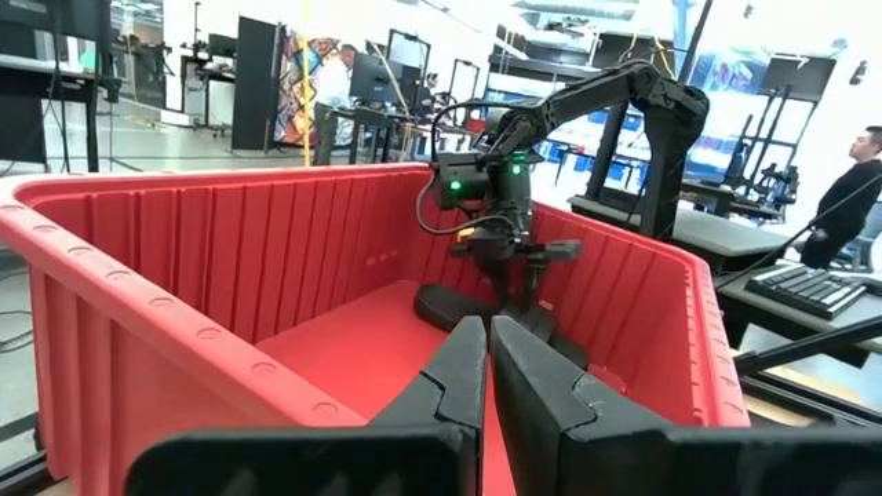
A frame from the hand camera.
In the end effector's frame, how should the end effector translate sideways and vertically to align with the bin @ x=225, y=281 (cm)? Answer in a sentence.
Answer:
To center the bin @ x=225, y=281 on the tool axis, the gripper moves 21.8 cm left and 11.4 cm down.
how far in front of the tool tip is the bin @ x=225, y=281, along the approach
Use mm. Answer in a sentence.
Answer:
In the pointing direction, the distance still to close between the jaws and the bin @ x=225, y=281 is 288 mm.
